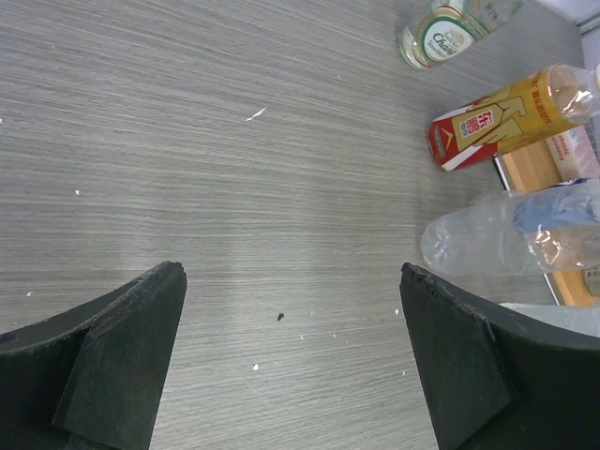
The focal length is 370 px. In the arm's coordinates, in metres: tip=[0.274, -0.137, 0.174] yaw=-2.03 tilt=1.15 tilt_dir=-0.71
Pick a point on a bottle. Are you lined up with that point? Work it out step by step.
Bottle: pixel (557, 98)
Going straight down, the gripper lands at: (194, 288)
Gap right in the image ≈ 0.269 m
Gap up in the image ≈ 0.162 m
Image right, in the arm's axes = (cos(yaw), sin(yaw)) = (cos(-2.03), sin(-2.03)) = (-0.443, -0.896)
Image up, in the arm's axes = (-sin(yaw), cos(yaw)) = (0.896, -0.443)
Move = gap right · image right + gap up · image up = 0.269 · (-0.443, -0.896) + 0.162 · (0.896, -0.443) = (0.026, -0.313) m
Target = tip + move = (0.274, -0.137) + (0.026, -0.313) = (0.300, -0.450) m
Length of the move = √(0.026² + (-0.313)²) = 0.314 m
Lined up (within 0.02 m)? 0.314 ≥ 0.02, so no
